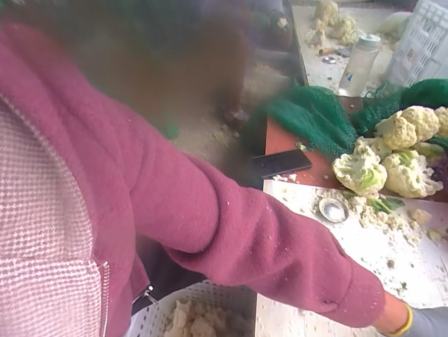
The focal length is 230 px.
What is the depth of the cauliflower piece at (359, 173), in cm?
56.3
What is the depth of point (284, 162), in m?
0.633
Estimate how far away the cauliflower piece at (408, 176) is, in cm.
55.9
